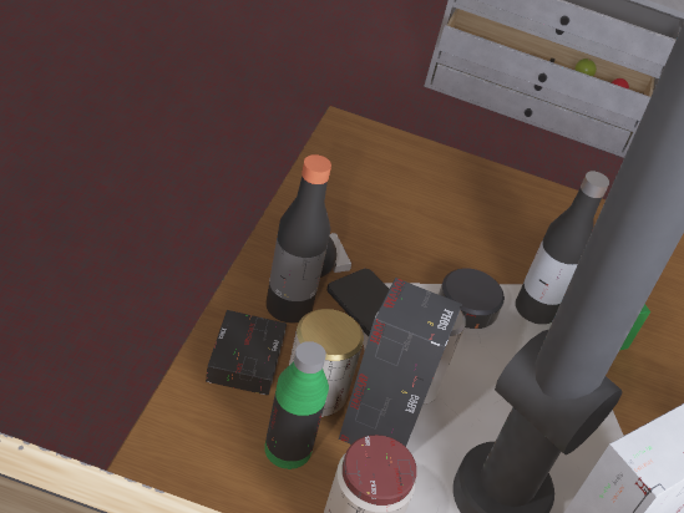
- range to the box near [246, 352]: 1044 mm
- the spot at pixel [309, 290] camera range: 1097 mm
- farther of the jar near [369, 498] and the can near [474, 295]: the can
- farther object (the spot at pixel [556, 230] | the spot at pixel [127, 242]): the spot at pixel [127, 242]
